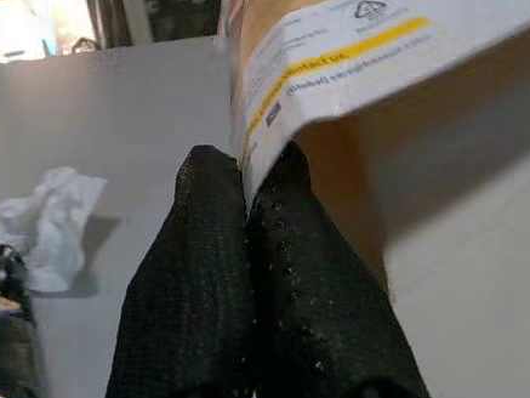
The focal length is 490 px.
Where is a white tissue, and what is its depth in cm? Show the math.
Location: (43, 225)
Opposite edges: (28, 270), (61, 167)
Apparent span = √((61 − 28)² + (270 − 167)²) = 108 px
Actual span ≈ 6.4 cm
Distance from the camera = focal length × actual span ÷ apparent span = 490 × 6.4 ÷ 108 = 29.0 cm
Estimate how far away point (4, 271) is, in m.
0.265
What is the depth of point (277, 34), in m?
0.095
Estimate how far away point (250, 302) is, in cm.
6.0
